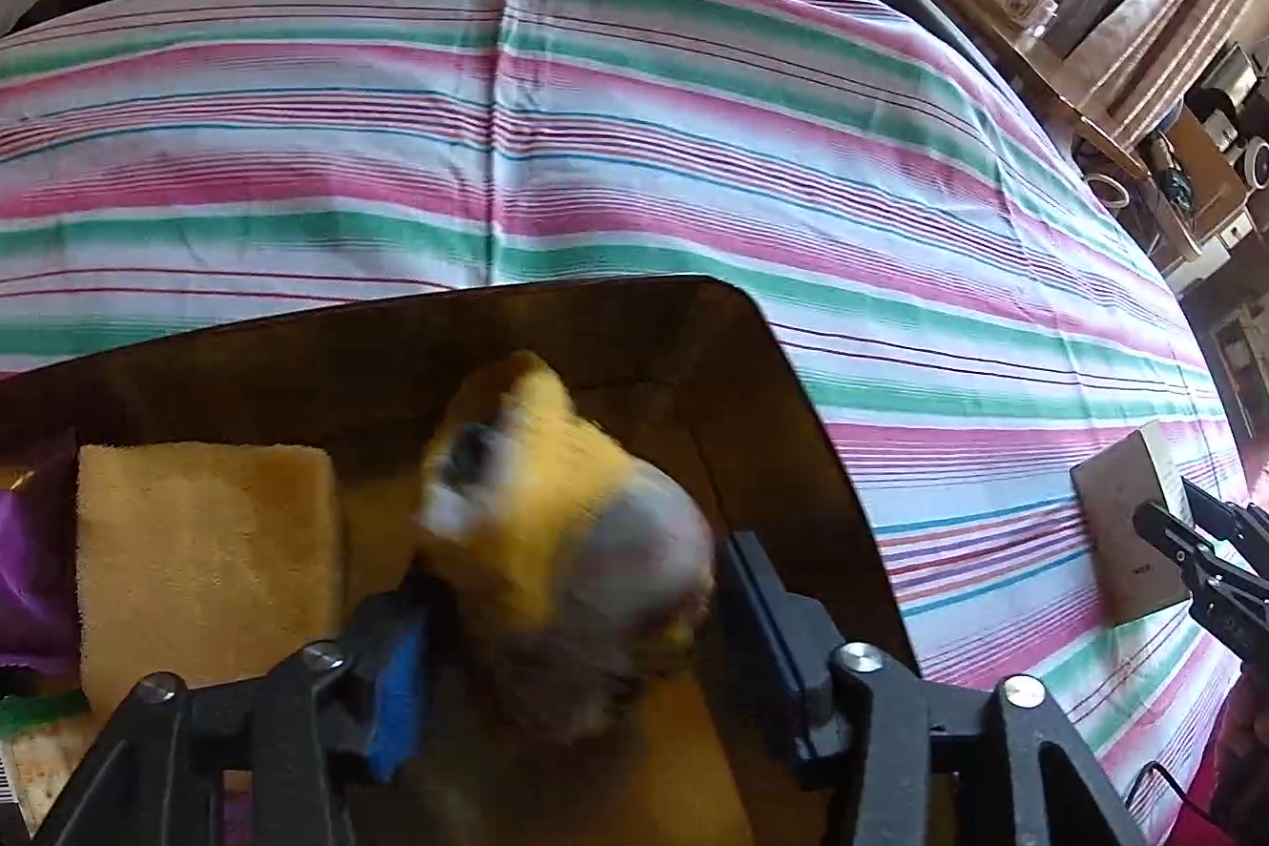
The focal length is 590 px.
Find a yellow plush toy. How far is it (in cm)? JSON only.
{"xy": [578, 562], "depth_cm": 8.5}
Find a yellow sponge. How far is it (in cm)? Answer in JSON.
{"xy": [207, 548], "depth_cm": 8.9}
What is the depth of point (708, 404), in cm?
14.9
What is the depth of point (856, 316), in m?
0.225
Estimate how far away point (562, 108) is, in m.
0.234
